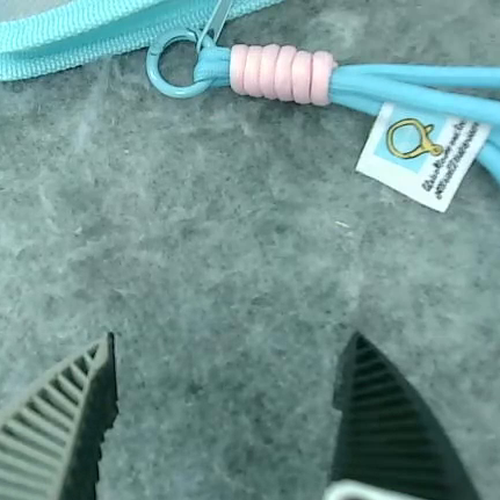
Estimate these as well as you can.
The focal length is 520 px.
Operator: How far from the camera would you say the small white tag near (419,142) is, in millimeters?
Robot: Around 147 millimeters
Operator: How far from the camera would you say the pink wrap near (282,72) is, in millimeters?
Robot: Around 147 millimeters
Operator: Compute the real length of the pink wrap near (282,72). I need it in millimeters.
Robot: Around 28 millimeters
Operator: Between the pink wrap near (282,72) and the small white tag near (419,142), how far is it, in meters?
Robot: Around 0.043 meters
